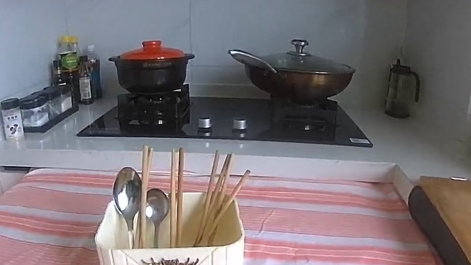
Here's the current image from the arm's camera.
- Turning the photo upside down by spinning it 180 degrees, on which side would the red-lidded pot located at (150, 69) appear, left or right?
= right
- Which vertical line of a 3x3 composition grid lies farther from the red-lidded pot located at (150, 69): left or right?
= right
